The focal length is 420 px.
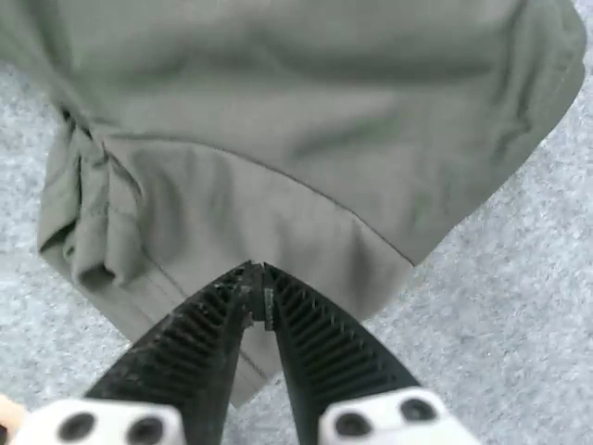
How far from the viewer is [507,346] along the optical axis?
0.21m

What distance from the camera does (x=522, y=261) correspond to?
7.83 inches

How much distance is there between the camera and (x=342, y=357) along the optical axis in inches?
3.69

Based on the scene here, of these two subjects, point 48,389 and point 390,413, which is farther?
point 48,389

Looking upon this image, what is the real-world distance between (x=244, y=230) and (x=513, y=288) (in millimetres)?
132

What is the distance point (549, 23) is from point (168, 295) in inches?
7.61

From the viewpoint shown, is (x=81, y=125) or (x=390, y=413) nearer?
(x=390, y=413)

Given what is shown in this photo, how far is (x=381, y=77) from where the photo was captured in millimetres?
167

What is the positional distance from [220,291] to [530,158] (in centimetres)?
15.0

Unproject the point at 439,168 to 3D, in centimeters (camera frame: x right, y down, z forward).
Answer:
(6.3, -2.1, 18.0)

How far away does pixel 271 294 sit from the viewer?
0.391ft

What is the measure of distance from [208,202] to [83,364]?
85mm

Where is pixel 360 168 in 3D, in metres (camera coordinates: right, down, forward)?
(0.029, -0.020, 0.174)

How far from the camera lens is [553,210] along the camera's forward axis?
0.640ft

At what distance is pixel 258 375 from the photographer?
189mm

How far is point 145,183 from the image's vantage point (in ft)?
0.53

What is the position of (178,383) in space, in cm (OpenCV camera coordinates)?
(-2.3, 3.4, 8.5)

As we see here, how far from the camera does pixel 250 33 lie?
0.15 meters

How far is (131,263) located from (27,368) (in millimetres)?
61

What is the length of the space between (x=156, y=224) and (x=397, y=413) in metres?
0.12
